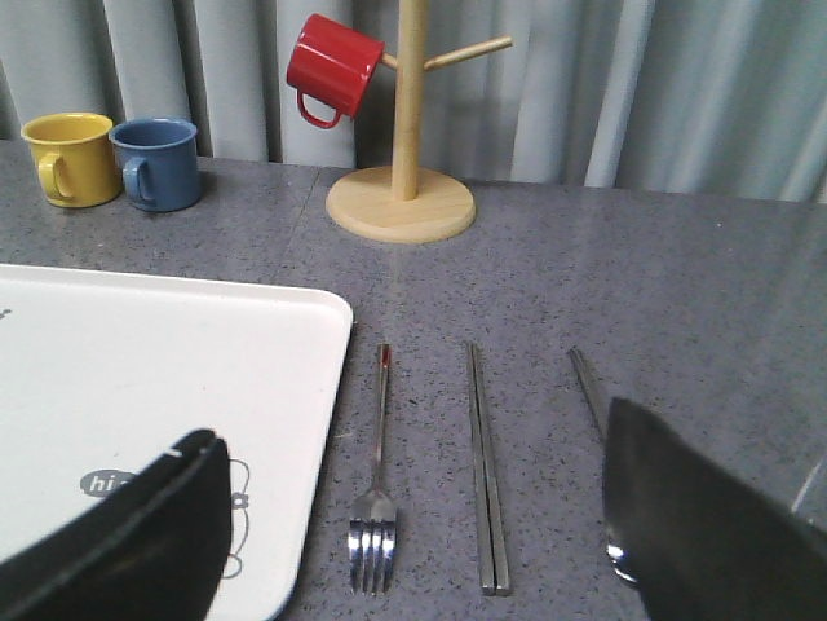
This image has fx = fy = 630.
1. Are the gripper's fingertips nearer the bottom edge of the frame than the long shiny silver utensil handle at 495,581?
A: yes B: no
B
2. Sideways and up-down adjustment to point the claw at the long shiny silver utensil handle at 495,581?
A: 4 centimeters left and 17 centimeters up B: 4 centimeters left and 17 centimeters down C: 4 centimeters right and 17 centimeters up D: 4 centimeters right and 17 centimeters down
D
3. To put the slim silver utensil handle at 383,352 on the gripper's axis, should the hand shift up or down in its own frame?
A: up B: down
B
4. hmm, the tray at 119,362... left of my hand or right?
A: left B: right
A
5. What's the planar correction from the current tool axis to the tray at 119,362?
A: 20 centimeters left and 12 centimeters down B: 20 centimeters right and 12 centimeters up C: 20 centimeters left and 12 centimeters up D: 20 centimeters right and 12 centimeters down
A
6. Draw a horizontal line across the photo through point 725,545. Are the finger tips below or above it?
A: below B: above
B
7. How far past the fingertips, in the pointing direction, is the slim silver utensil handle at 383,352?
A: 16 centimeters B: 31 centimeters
B
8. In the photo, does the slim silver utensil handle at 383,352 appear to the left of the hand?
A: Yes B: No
A
